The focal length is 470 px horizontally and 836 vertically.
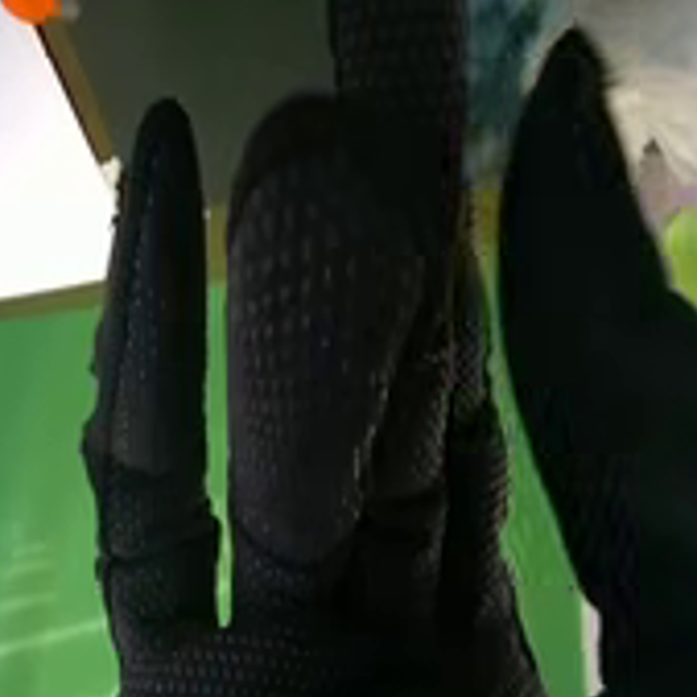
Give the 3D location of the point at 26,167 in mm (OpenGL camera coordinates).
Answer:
(-119, 38, -165)

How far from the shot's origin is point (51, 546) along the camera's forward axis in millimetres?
1076

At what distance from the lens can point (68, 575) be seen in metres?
1.082

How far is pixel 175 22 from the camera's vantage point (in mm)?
126

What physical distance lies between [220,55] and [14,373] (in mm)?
1217

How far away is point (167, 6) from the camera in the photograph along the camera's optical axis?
121 millimetres

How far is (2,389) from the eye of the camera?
3.492ft

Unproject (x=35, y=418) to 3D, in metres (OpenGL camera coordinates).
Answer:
(-0.770, -0.096, -1.080)

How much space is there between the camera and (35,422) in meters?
1.080

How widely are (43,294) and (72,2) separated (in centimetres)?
20.7

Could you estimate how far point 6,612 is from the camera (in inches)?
41.03

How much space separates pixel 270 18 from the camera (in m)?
0.133

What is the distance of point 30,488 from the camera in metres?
1.071

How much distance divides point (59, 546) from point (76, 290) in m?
1.003

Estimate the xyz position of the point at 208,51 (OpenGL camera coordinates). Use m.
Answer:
(-0.042, 0.050, -0.138)
